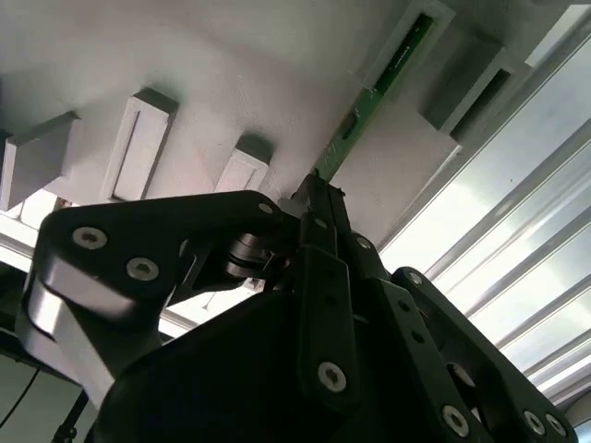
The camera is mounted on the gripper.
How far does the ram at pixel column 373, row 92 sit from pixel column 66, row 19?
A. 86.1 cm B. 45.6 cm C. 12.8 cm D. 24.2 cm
C. 12.8 cm
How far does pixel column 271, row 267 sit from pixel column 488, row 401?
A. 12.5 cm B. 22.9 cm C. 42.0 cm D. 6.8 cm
D. 6.8 cm
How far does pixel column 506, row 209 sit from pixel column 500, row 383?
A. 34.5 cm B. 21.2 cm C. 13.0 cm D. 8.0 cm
C. 13.0 cm
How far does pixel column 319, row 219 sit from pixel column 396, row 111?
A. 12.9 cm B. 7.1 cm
B. 7.1 cm
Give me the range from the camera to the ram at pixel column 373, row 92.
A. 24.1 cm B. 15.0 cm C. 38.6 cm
B. 15.0 cm
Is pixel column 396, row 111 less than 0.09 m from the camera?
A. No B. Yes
A. No
